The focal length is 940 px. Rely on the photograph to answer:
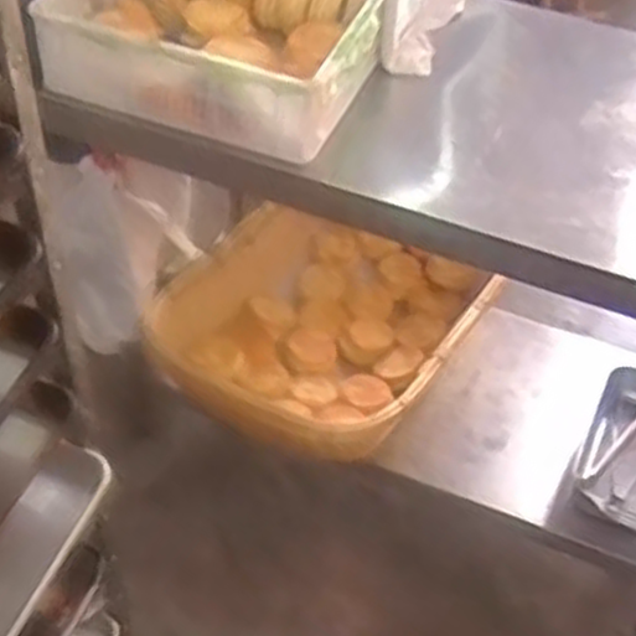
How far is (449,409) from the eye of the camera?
5.945ft

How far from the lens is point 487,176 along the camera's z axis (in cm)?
128.2

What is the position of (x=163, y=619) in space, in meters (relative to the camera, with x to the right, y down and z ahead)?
(-0.278, 0.540, 1.641)

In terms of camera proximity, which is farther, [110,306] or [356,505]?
[356,505]

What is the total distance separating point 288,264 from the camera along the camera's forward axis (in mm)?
1912

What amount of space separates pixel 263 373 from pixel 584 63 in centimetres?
73.2

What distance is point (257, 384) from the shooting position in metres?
1.679

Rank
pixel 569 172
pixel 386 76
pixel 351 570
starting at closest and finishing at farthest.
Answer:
1. pixel 569 172
2. pixel 386 76
3. pixel 351 570

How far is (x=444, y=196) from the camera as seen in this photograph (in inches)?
50.13

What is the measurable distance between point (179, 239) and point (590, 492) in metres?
1.069

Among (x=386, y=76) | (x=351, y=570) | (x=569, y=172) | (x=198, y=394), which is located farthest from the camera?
(x=351, y=570)

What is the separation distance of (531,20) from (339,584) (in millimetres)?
1046

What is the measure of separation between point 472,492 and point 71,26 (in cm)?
100.5

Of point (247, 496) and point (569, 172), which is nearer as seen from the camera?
point (569, 172)

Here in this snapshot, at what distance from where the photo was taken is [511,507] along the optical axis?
5.422 ft

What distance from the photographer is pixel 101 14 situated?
4.530ft

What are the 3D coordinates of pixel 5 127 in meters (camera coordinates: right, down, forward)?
(-0.224, -0.136, 0.680)

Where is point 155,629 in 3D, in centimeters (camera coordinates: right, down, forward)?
(-28.8, 55.3, 162.4)

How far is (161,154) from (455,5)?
58.9 cm

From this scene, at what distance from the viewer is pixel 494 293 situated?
1755 millimetres

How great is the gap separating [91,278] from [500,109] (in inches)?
26.93

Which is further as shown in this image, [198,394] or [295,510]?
[295,510]

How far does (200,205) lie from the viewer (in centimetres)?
213.7
